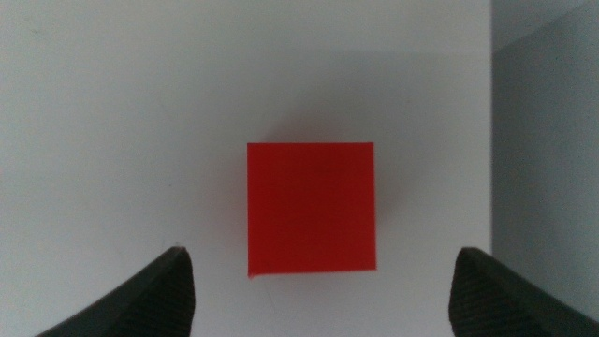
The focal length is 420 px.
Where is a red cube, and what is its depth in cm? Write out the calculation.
Pixel: (311, 208)
Edge pixels: (309, 142), (312, 272)
Size in pixels = √((312 − 309)² + (272 − 142)²) = 130 px
True size ≈ 4.7 cm
Depth = focal length × true size / size in pixels = 420 × 4.7 / 130 = 15.2 cm
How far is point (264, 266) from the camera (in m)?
0.152
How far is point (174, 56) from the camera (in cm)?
20.2
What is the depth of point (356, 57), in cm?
20.8
